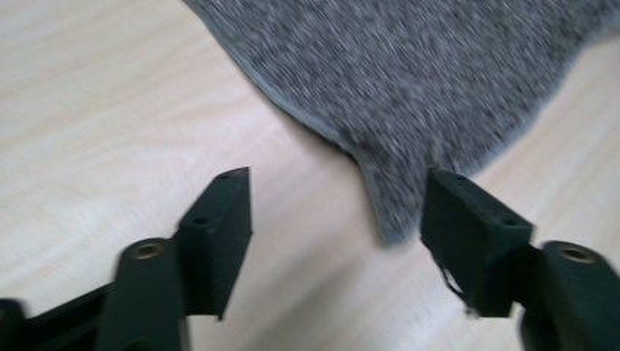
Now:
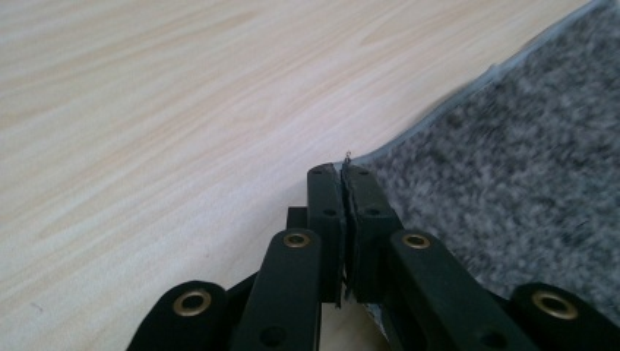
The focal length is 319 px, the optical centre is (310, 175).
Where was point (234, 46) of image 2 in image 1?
out of view
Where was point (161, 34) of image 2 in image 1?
out of view
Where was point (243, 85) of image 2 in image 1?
out of view
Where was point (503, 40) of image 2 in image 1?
out of view
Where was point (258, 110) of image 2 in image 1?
out of view
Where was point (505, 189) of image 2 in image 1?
out of view
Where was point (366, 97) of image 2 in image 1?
out of view
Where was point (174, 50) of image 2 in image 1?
out of view
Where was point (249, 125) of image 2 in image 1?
out of view
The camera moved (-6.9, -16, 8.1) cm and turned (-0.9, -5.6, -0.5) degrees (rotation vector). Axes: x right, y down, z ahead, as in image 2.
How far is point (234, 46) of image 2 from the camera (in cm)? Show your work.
Match in image 1: out of view, so can't triangulate
Estimated depth: about 17.6 cm
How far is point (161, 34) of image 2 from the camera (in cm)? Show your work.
Match in image 1: out of view, so can't triangulate
Estimated depth: about 17.9 cm
